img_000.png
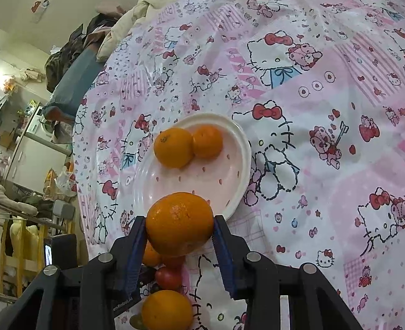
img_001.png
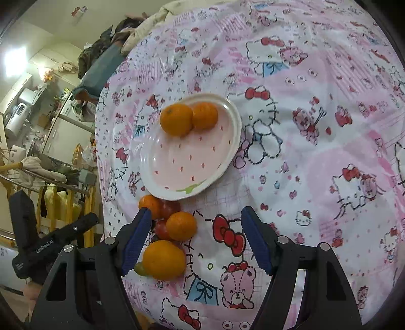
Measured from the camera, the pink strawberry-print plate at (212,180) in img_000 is 0.26 metres away.
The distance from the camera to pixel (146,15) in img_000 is 0.63 metres.
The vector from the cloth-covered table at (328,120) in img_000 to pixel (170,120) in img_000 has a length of 0.26 metres.
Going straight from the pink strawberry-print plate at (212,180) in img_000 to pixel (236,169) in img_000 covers 0.04 metres.
